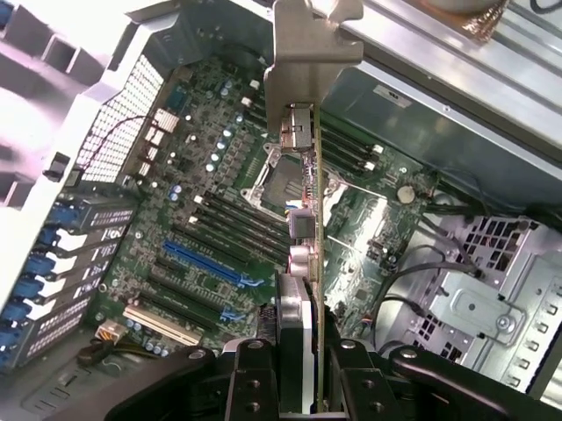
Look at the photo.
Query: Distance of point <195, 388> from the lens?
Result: roughly 9.3 centimetres
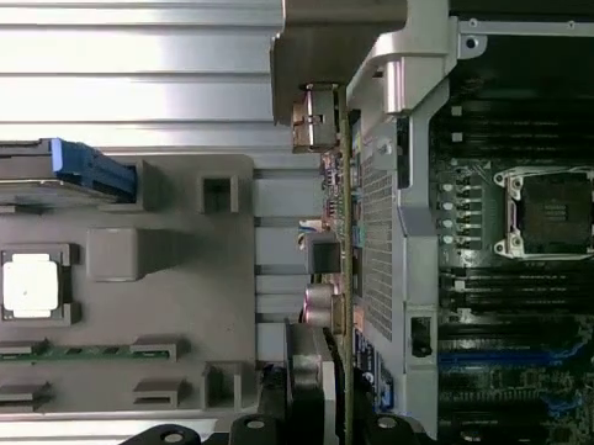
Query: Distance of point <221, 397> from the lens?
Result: roughly 36.9 centimetres
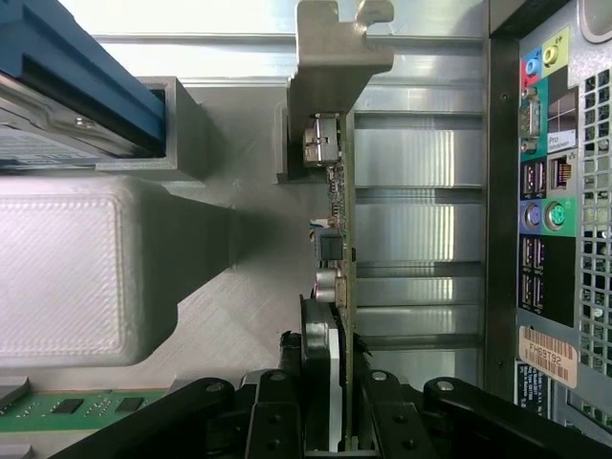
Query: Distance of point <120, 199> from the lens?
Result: roughly 5.3 centimetres
